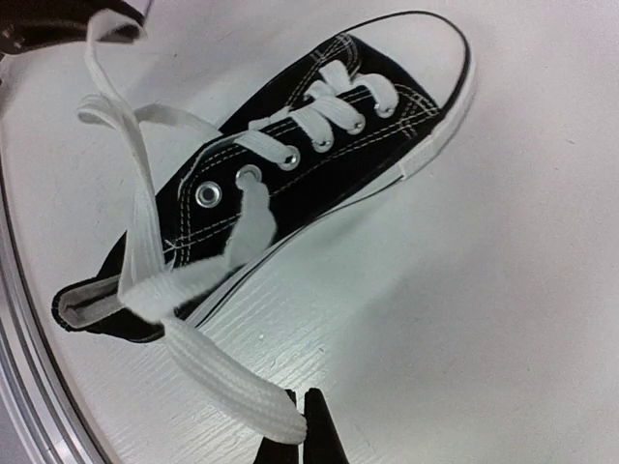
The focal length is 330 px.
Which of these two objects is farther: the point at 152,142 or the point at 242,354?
the point at 152,142

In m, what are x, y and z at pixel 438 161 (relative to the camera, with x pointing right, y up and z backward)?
(0.074, 0.038, -0.168)

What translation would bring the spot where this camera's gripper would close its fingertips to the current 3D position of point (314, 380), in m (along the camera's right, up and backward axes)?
(0.004, -0.025, -0.066)

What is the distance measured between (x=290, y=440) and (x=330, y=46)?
0.562 feet

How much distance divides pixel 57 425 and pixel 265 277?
20.7 centimetres

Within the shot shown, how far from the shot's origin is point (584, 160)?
5.82 inches

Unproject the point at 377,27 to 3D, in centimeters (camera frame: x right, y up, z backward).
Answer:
(4.0, 10.8, -15.0)

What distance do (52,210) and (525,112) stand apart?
0.353m

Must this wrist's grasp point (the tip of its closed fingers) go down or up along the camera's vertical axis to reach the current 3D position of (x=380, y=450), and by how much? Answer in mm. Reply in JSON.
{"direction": "down", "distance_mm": 62}

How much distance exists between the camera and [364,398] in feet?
0.501

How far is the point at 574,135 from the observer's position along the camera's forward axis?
152mm

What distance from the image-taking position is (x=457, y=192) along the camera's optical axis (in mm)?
163

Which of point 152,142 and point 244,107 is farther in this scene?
point 152,142

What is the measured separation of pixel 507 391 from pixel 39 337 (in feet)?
1.063

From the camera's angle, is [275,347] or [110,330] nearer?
[110,330]

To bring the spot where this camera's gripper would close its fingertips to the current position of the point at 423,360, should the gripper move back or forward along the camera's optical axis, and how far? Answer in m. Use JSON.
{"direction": "forward", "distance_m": 0.057}

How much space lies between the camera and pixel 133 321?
14.6cm

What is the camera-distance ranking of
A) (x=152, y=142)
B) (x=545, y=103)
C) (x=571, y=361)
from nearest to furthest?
(x=571, y=361), (x=545, y=103), (x=152, y=142)

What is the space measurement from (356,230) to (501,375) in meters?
0.110

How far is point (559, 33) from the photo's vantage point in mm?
164

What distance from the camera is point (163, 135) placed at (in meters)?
0.209

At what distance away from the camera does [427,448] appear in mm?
140

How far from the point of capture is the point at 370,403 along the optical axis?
0.497ft

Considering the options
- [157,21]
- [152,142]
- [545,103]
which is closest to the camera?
[545,103]

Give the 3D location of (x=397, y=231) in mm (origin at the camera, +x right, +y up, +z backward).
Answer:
(49, 1, -166)

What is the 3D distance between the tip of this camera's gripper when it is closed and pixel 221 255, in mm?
64

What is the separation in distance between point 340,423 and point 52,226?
0.843 feet
